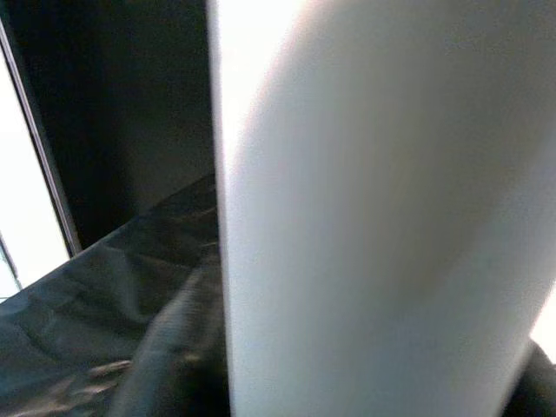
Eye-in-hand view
Q1. How far are the spot at (x=295, y=209) and the spot at (x=375, y=214) from each other (centimetres)? Return JSON.
A1. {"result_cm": 1.2}

Q2. In the actual world, the spot at (x=441, y=67) is how far from the spot at (x=304, y=401) (centimetres)? Return JSON.
A2. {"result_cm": 6.1}

Q3. What's the distance to the spot at (x=375, y=214) from the camera position (centimetres)? Return JSON.
A3. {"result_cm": 5.4}

Q4. Quick one: depth of the spot at (x=357, y=364) (centimetres)? Return JSON.
A4. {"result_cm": 6.4}

Q5. Would you say the spot at (x=304, y=401) lies more than 14 cm from where the camera is? Return JSON.
A5. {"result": false}

Q6. Checking: how far is the spot at (x=540, y=25) from the spot at (x=357, y=364) (centimetres)? Return JSON.
A6. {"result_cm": 5.9}

Q7. Tell me the distance from the viewpoint to the spot at (x=295, y=209). Measure in centimetres. Return JSON.
A7. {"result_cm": 5.7}

Q8. What distance separates the spot at (x=441, y=67) from the camera (centimetres)? Return JSON.
A8. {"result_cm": 4.8}

